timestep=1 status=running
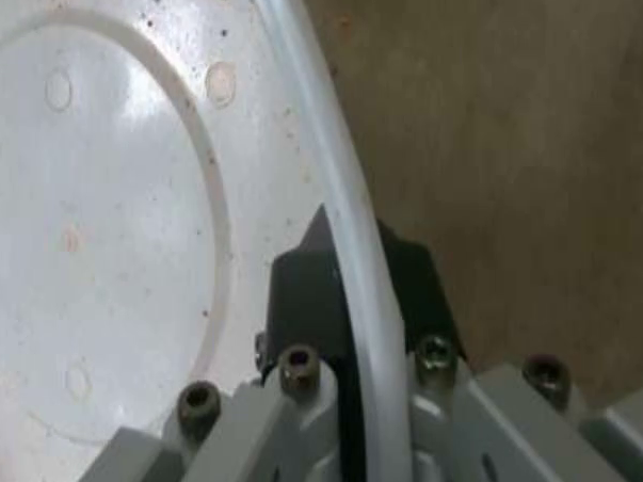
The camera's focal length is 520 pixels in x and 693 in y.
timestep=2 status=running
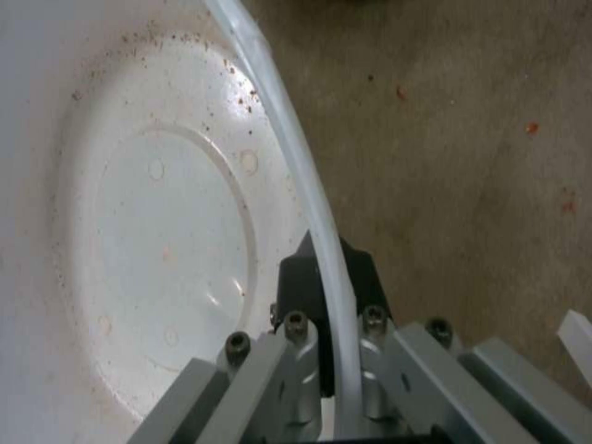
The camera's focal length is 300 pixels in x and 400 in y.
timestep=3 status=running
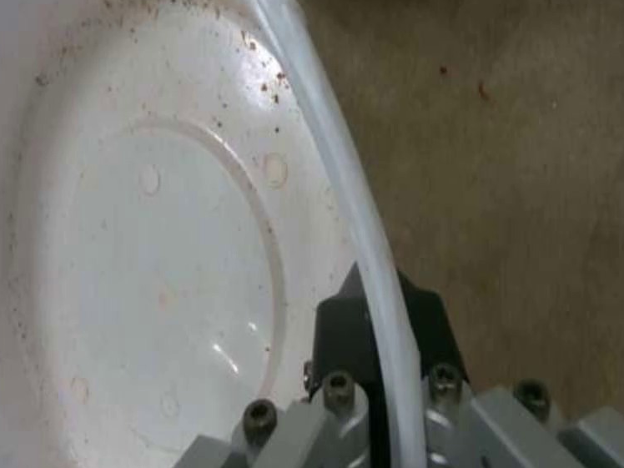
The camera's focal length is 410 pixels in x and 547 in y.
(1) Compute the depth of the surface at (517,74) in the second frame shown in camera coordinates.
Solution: From the lens, the surface at (517,74) in the second frame shown is about 22.8 inches away.
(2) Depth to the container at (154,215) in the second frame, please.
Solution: The depth of the container at (154,215) in the second frame is 7.4 inches.
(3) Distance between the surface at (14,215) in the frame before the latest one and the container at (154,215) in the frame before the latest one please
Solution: The Euclidean distance from the surface at (14,215) in the frame before the latest one to the container at (154,215) in the frame before the latest one measures 3.3 inches.
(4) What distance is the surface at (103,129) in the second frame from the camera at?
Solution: The photo places the surface at (103,129) in the second frame at a depth of 7.3 inches.
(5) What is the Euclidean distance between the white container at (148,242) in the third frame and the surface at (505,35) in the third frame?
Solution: The actual distance between the white container at (148,242) in the third frame and the surface at (505,35) in the third frame is close to 24.2 inches.
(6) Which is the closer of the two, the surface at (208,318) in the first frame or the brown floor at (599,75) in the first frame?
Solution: Looking at the surface at (208,318) in the first frame and the brown floor at (599,75) in the first frame, the camera sits closer to the surface at (208,318) in the first frame.
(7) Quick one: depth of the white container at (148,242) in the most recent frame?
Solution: The white container at (148,242) in the most recent frame sits 7.6 inches from the camera.
